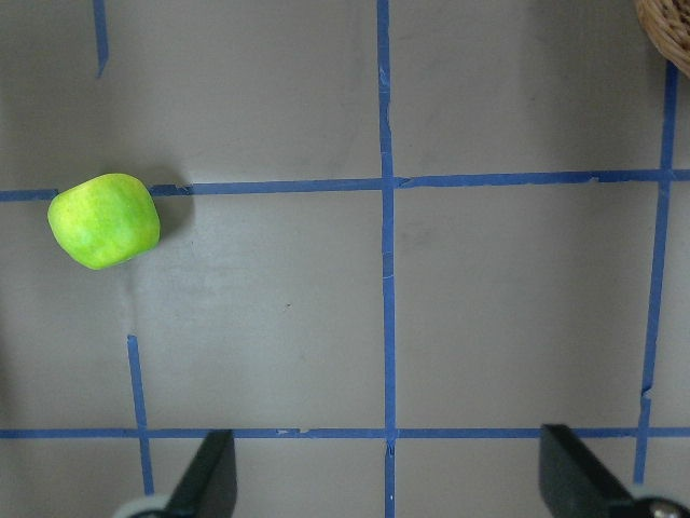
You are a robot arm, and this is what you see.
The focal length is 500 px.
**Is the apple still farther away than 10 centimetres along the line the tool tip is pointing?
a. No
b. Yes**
b

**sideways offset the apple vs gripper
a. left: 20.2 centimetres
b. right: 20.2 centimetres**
a

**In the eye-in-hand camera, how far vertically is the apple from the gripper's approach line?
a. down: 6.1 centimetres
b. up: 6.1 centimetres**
b

